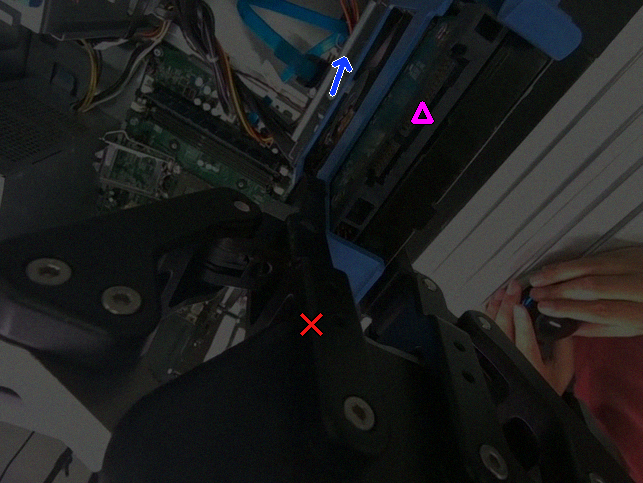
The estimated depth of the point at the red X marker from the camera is 3.0 inches.
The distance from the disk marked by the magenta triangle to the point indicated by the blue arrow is 5.0 inches.
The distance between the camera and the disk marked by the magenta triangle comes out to 4.4 inches.
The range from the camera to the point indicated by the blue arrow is 8.6 inches.
